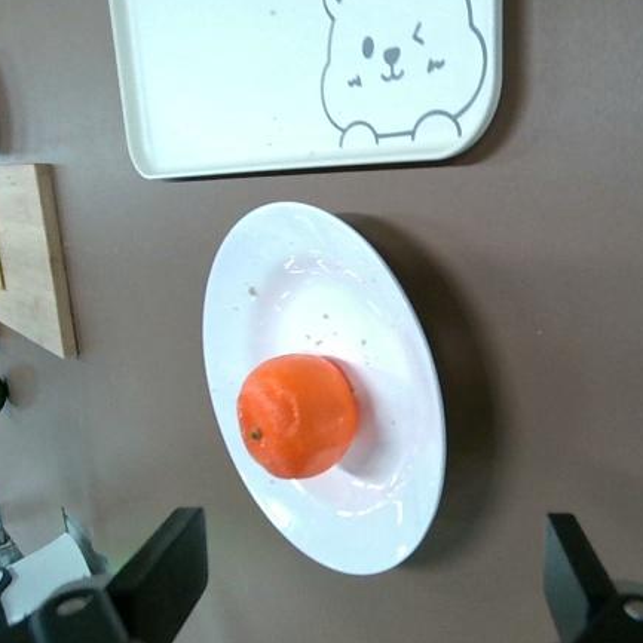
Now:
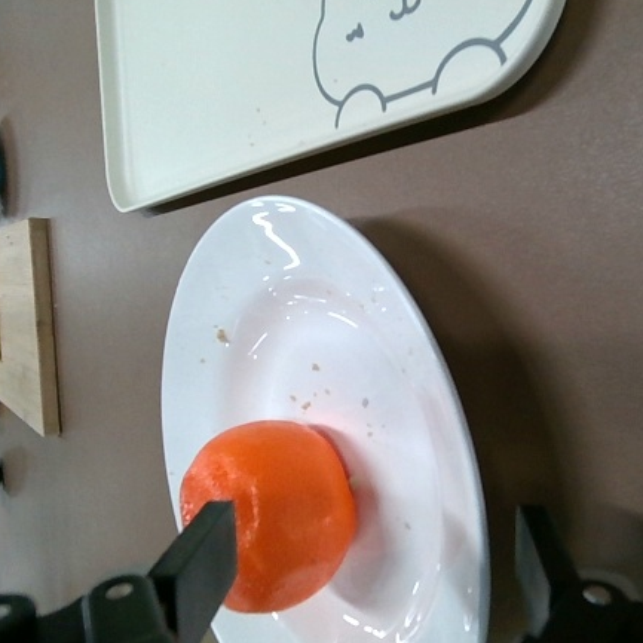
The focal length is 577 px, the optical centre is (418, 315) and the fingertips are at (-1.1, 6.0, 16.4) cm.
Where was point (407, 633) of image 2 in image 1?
[393, 490]
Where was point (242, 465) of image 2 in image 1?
[285, 385]
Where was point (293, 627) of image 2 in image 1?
[312, 492]
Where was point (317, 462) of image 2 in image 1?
[332, 382]
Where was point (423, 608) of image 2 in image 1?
[404, 473]
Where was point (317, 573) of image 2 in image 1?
[334, 454]
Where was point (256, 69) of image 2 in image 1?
[272, 86]
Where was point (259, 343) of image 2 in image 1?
[282, 298]
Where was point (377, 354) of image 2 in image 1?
[373, 311]
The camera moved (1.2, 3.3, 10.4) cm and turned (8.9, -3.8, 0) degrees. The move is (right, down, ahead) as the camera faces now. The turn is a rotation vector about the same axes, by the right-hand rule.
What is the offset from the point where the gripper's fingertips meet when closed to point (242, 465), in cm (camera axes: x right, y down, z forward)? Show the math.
Same point in image 1: (285, 385)
Lens distortion: small
Without the rotation = (285, 385) rotated by (-8.9, 3.8, 0) degrees = (321, 477)
Shift in x = 321 - 242 = 79 px
Pixels from centre = 321 - 418 = -97 px
Depth = (focal length · move right - pixels from centre · move ahead) / shift = (577 · 1.2 - (-97) · 10.4) / 79 = (692.4 - (-1008.8)) / 79 = 1701.2 / 79 = 21.5 cm
Right of the camera = (x - centre x) · depth / focal length = (242 - 418) · 21.5 / 577 = -6.6 cm
Down from the camera = (y - centre y) · depth / focal length = (465 - 315) · 21.5 / 577 = 5.6 cm
Offset = (right, down, depth) - fingertips = (-6.6, 5.6, 21.5) - (-1.1, 6.0, 16.4) = (-5.5, -0.4, 5.1) cm
Between the fingers? no
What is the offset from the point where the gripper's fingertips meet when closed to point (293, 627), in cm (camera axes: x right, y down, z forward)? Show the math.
Same point in image 1: (312, 492)
Lens distortion: small
Without the rotation = (312, 492) rotated by (-8.9, 3.8, 0) degrees = (346, 593)
Shift in x = 346 - 293 = 53 px
Pixels from centre = 346 - 418 = -72 px
Depth = (focal length · move right - pixels from centre · move ahead) / shift = (577 · 1.2 - (-72) · 10.4) / 53 = (692.4 - (-748.8)) / 53 = 1441.2 / 53 = 27.2 cm
Right of the camera ≈ -6.0 cm
Down from the camera ≈ 14.9 cm
Offset = (right, down, depth) - fingertips = (-6.0, 14.9, 27.2) - (-1.1, 6.0, 16.4) = (-4.9, 8.9, 10.8) cm
Between the fingers? no
